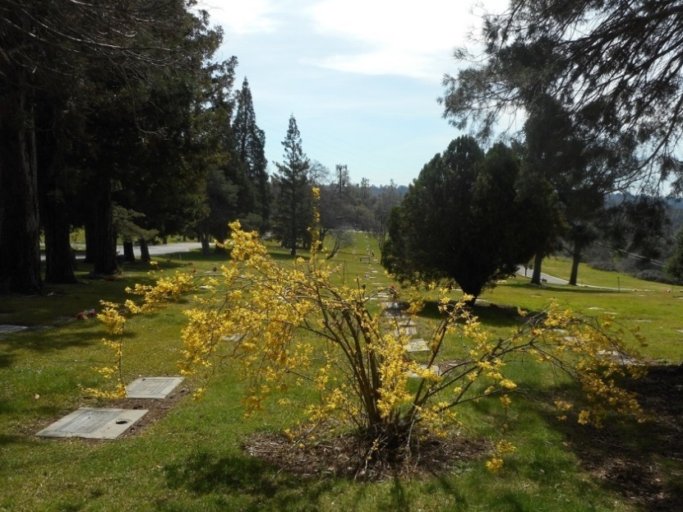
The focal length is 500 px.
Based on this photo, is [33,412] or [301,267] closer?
[301,267]

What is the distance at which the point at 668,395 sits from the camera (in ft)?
16.8

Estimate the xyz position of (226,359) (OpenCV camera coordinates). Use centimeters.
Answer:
(-151, 136, 662)

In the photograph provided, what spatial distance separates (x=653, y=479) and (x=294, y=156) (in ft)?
122

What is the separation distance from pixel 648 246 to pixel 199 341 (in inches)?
256

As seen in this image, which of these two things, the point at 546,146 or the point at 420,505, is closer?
the point at 420,505

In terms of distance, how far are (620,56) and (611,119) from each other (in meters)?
0.83

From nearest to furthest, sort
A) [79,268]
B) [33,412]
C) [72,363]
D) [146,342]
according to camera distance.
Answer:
[33,412]
[72,363]
[146,342]
[79,268]

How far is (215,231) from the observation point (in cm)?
3328

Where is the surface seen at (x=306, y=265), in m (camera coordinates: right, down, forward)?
(-0.27, 0.07, 3.98)

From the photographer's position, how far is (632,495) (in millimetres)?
3212

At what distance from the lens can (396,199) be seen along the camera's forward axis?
219 ft

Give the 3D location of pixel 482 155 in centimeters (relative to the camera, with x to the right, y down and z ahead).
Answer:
(358, -255, 1245)

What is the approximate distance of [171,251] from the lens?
126ft

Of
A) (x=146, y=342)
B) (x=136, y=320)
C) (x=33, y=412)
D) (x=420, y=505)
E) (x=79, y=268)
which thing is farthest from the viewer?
(x=79, y=268)

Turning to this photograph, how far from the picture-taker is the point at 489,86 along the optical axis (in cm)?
724

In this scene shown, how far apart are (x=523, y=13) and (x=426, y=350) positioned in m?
4.74

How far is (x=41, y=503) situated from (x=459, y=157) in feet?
37.4

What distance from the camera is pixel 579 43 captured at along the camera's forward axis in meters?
6.46

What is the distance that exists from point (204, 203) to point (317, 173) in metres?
17.9

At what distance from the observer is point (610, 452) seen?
154 inches

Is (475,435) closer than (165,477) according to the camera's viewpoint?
No

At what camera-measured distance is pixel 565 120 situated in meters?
6.78
